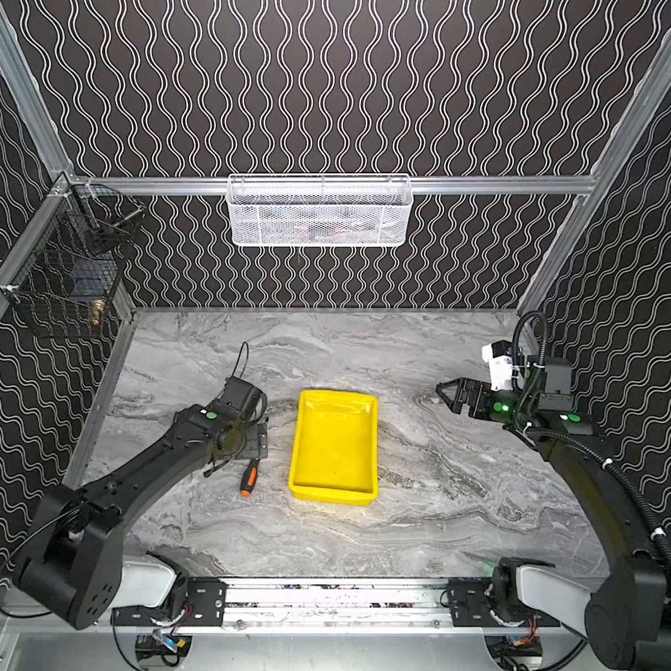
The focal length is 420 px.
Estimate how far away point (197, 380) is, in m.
1.090
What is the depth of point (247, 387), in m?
0.693
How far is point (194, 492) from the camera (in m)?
0.893
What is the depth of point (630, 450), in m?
0.855
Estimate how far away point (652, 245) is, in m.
0.806
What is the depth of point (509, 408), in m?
0.698
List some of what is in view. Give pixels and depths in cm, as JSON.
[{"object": "yellow plastic bin", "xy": [334, 457], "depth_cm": 93.2}]
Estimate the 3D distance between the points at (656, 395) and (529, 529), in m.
0.352
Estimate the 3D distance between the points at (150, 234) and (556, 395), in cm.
97.6
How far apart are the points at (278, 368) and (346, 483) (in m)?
0.350
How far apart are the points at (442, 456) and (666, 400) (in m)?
0.421
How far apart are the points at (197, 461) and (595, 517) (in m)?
0.504
